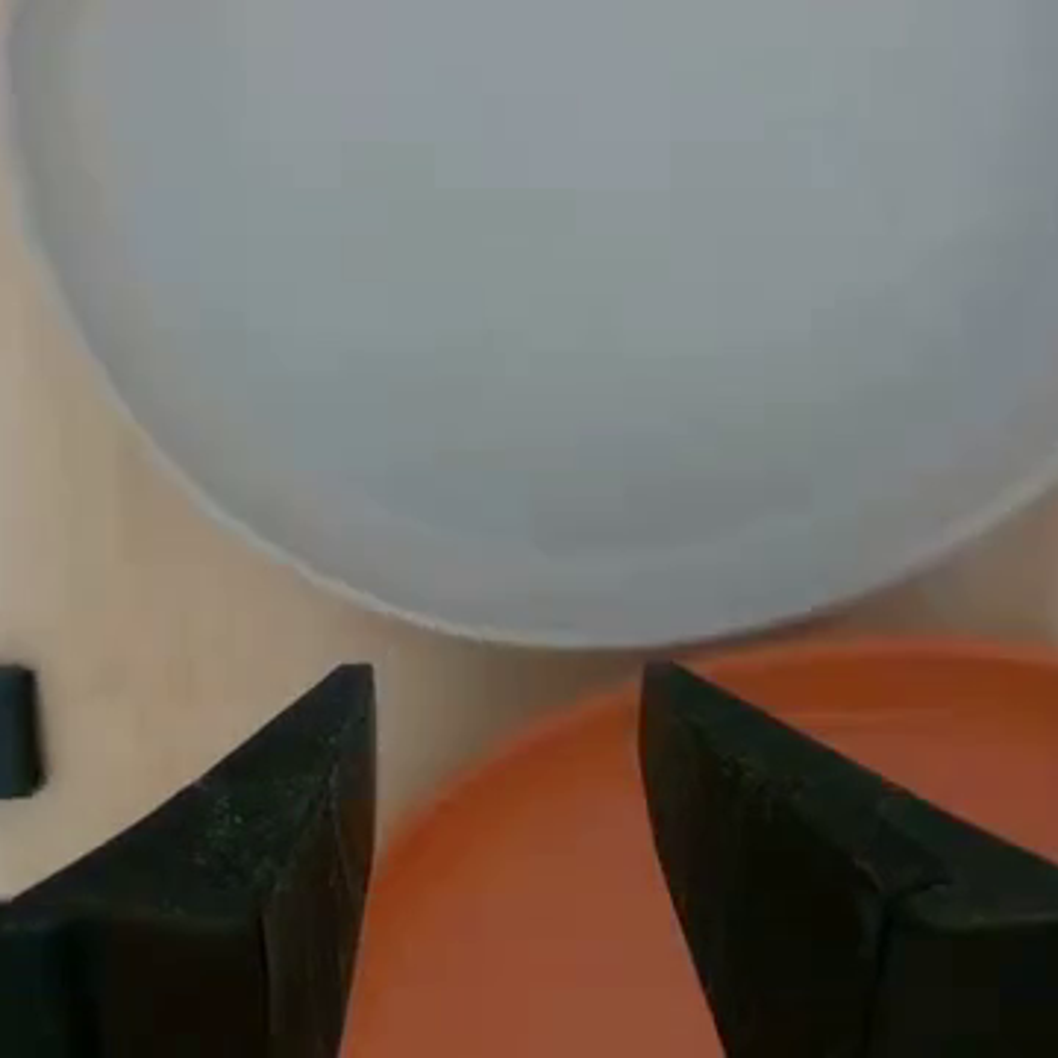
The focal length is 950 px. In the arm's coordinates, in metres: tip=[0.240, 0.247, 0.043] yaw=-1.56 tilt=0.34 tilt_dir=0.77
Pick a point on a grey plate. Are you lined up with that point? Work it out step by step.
Grey plate: pixel (674, 295)
Going straight down, the gripper lands at: (570, 599)
Error right in the image ≈ 0.017 m
Error up in the image ≈ 0.052 m
Image right, in the arm's axes = (cos(yaw), sin(yaw)) = (cos(-1.56), sin(-1.56)) = (0.011, -1.000)
Image up, in the arm's axes = (-sin(yaw), cos(yaw)) = (1.000, 0.011)
Move = error right · image right + error up · image up = 0.017 · (0.011, -1.000) + 0.052 · (1.000, 0.011) = (0.052, -0.016) m
New position = tip + move = (0.240, 0.247) + (0.052, -0.016) = (0.292, 0.231) m
Distance to move = √(0.052² + (-0.016)²) = 0.054 m
Lined up (within 0.02 m)? 0.054 ≥ 0.02, so no
